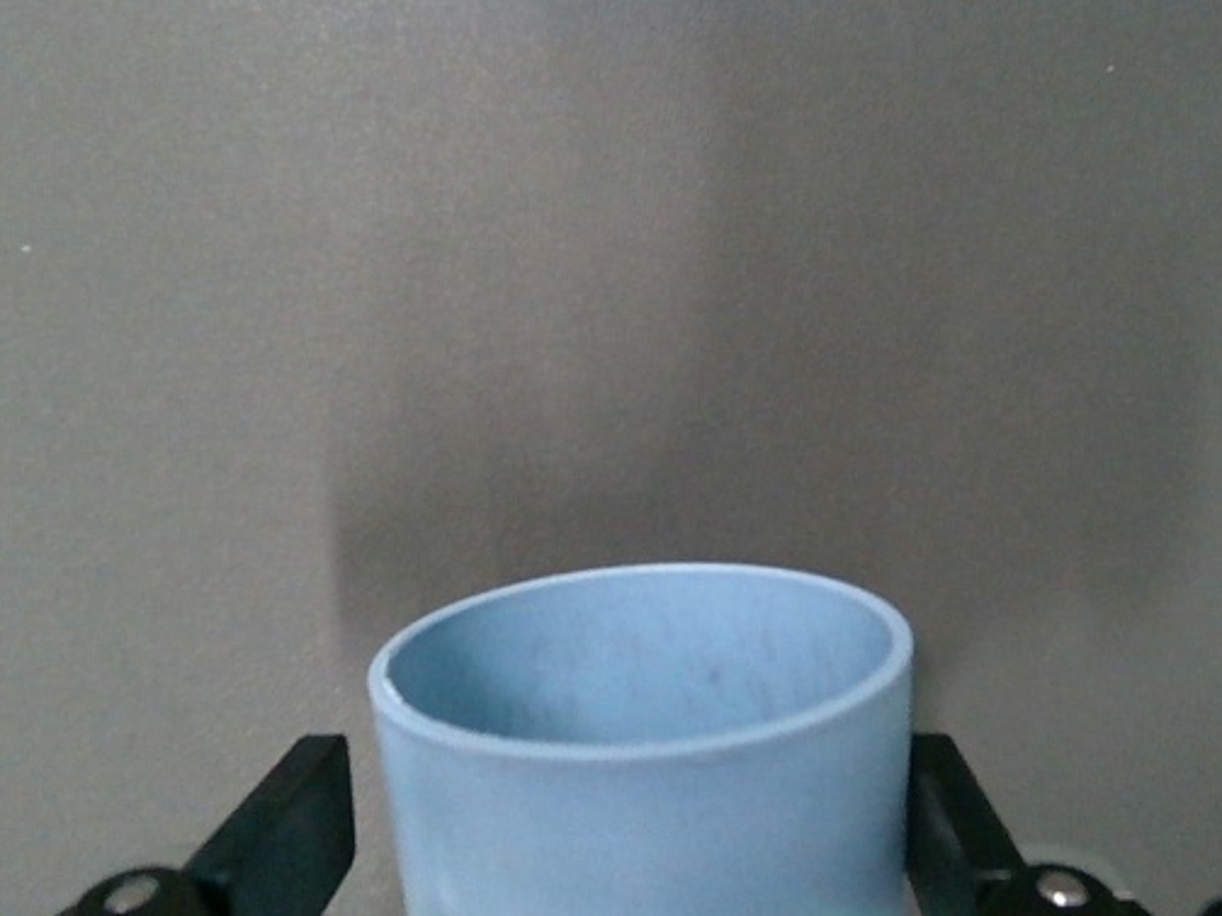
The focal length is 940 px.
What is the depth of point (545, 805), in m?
0.108
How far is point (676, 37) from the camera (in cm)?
17.4
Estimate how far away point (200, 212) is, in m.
0.174
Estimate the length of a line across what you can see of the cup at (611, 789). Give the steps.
Real span: about 7.1 cm
Edges: (387, 789), (904, 789)
Span in the image = 904 - 387 = 517 px
